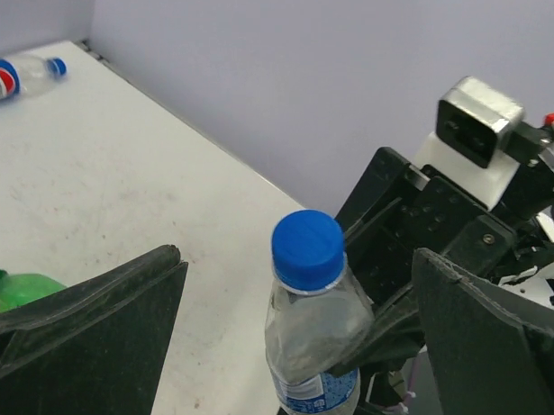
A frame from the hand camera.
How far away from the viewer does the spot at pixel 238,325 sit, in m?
0.574
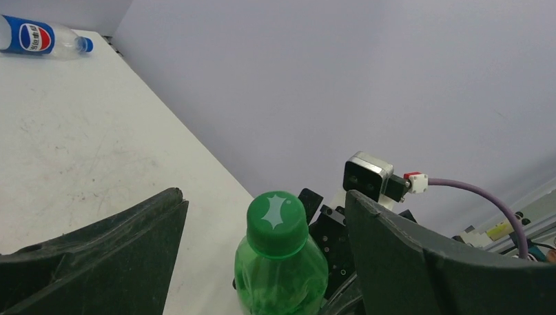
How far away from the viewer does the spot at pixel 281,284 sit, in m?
0.165
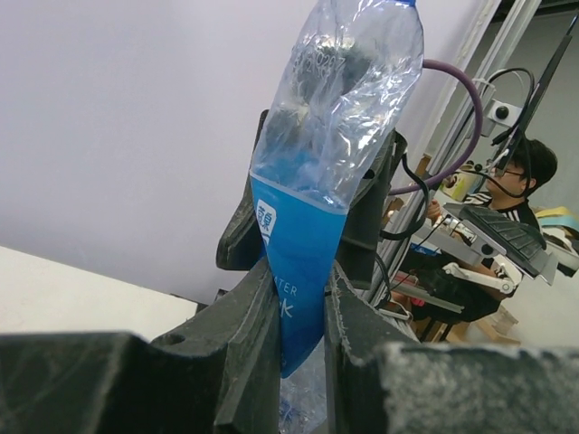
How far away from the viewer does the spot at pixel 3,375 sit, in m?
0.034
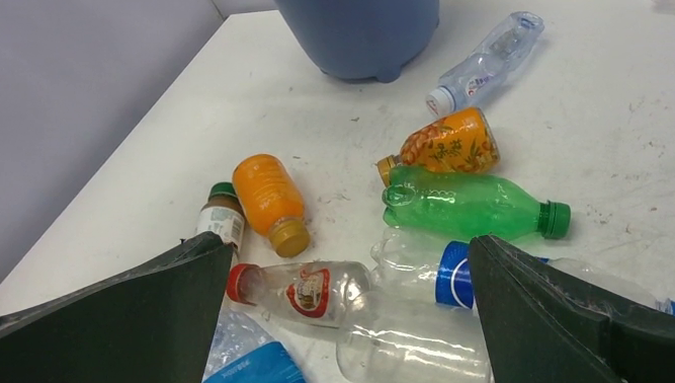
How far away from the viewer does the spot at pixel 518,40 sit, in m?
0.505
